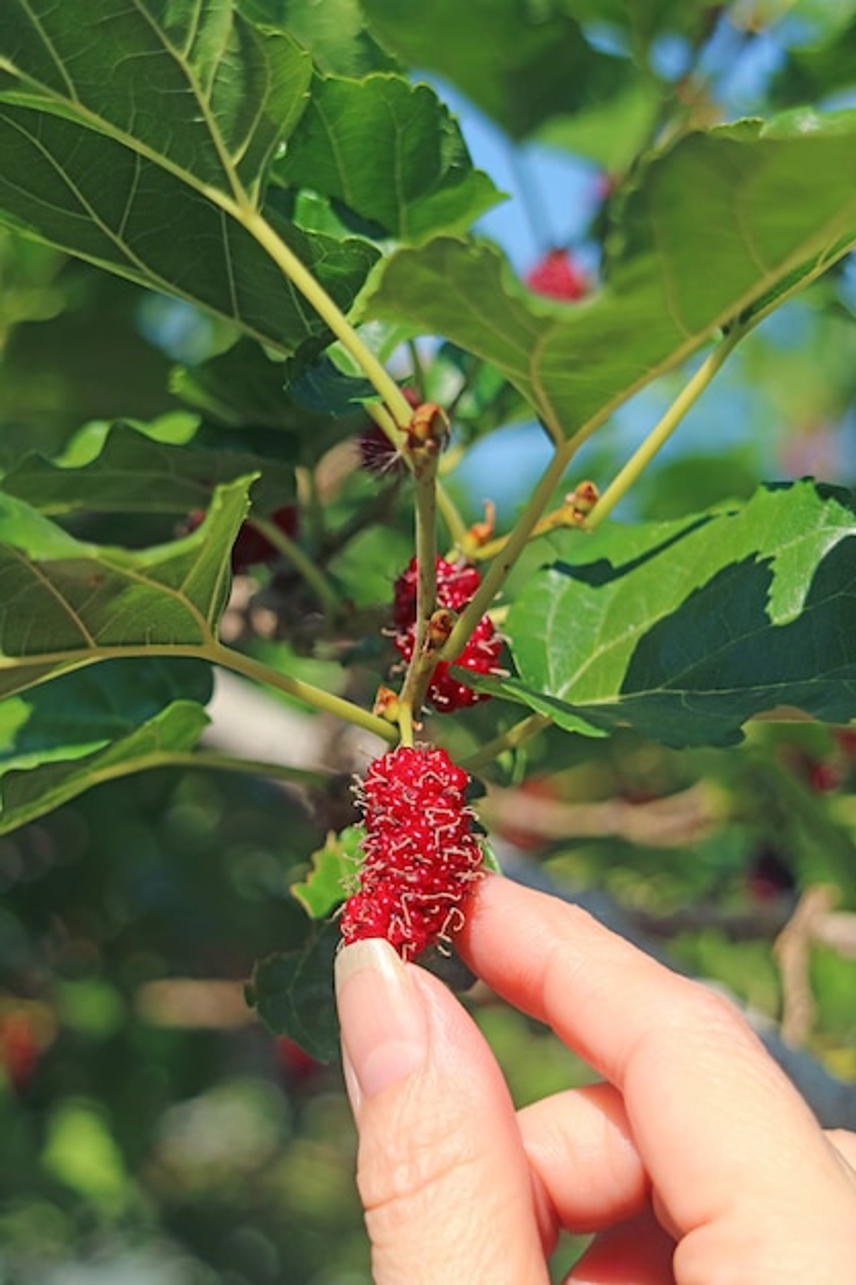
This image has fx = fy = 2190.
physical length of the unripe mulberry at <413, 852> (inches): 1.0
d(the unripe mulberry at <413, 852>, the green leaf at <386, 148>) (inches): 3.8
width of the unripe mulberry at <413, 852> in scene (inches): 0.6
